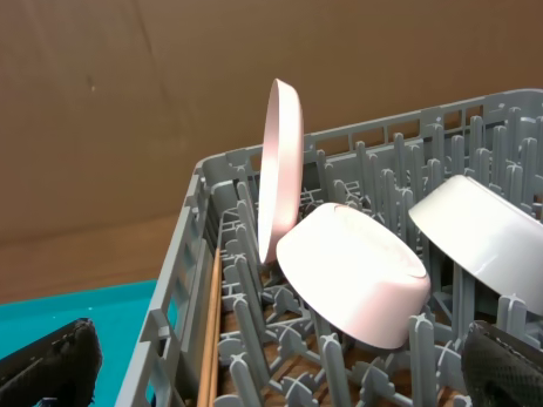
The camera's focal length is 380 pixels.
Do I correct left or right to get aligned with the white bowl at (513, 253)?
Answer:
right
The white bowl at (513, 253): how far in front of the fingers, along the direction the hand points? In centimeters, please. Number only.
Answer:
13.0
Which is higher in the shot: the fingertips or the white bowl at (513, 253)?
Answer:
the white bowl at (513, 253)
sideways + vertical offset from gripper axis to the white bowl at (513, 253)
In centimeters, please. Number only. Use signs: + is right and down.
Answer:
[14.5, 5.7]
